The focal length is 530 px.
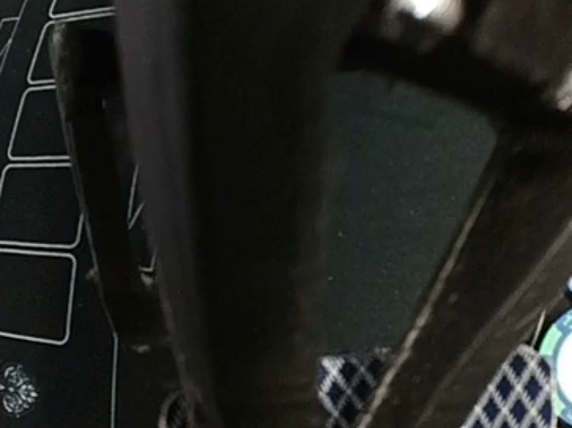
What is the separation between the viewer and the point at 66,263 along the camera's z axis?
0.19 meters

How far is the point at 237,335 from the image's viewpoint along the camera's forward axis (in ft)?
0.13

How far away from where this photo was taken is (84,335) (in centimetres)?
17.9

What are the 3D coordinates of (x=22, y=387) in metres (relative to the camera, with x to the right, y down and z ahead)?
(-0.101, 0.065, 0.178)

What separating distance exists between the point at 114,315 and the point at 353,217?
0.08 meters

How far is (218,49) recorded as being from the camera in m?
0.03

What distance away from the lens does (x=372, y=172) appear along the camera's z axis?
0.17 metres

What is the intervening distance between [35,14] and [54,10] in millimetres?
12

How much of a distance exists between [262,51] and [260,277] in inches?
0.62

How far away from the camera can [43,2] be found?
0.23 metres

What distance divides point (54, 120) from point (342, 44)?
206 mm

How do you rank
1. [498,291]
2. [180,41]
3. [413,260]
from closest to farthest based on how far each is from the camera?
[180,41], [498,291], [413,260]

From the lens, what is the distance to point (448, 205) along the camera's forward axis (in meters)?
0.17

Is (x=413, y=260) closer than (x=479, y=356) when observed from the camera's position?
No

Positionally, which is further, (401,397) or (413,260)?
(413,260)

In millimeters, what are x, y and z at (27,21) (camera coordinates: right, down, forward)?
(-129, -90, 228)

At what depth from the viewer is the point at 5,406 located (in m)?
0.18

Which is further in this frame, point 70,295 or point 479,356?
point 70,295

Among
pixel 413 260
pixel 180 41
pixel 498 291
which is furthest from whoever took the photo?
pixel 413 260

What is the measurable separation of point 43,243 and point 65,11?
110 millimetres

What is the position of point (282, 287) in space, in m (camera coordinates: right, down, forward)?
(0.000, 0.005, 0.038)

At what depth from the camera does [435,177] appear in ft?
0.56
